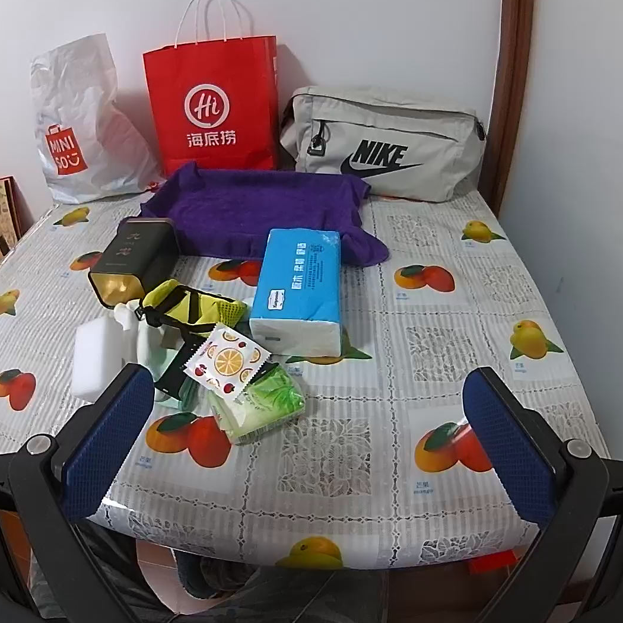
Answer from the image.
**Question:** Tell me how wide the blue tissue pack seen at (296,308) is.
**Answer:** ~8.5 cm

**Question:** Could you check which is nearer to the camera, the fruit-print packet seen at (227,361) or the Miniso plastic bag seen at (92,152)?
**Answer:** the fruit-print packet

**Question:** In this image, which is closer: the blue tissue pack seen at (296,308) or the red paper bag seen at (213,93)?
**Answer:** the blue tissue pack

**Question:** Looking at this photo, what's the depth of the grey Nike bag seen at (415,147)?
**Answer:** ~59.4 cm

